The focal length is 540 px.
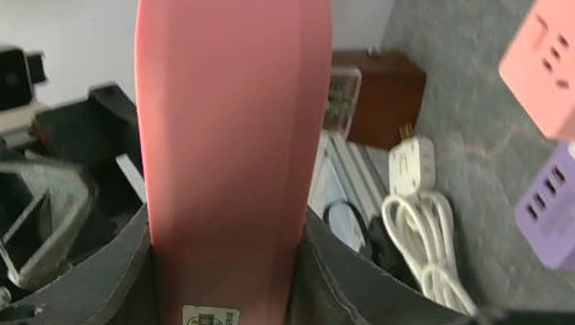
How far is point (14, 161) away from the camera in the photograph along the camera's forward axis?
26.3 cm

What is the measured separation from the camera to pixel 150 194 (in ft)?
0.323

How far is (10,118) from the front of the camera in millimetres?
325

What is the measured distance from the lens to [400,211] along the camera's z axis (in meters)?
0.505

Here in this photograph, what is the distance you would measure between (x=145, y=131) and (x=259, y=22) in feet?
0.089

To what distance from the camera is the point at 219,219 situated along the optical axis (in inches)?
3.98

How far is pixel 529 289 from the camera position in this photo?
0.391 meters

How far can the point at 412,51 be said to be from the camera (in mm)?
582

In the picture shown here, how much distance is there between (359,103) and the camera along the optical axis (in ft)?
1.807

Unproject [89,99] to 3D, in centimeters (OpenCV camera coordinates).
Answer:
(-13.3, -4.2, 34.6)

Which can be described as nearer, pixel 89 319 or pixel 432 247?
pixel 89 319

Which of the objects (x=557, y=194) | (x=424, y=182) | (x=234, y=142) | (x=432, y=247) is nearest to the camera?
(x=234, y=142)

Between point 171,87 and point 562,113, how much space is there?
8.30 inches

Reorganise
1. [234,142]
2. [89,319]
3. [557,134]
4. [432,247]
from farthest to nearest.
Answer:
[432,247] → [557,134] → [234,142] → [89,319]

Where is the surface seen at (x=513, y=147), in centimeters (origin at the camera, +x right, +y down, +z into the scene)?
(16.7, -1.2, 41.7)

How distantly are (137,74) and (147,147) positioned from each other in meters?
0.014

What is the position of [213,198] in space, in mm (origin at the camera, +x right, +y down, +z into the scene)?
(-14, 7, 98)

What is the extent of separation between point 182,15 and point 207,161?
0.026 m

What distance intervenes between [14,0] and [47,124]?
1.274 feet

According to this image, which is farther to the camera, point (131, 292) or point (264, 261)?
point (264, 261)

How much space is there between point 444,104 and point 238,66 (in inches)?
18.04

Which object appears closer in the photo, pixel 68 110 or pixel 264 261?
pixel 264 261

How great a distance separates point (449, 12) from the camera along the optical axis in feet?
1.686
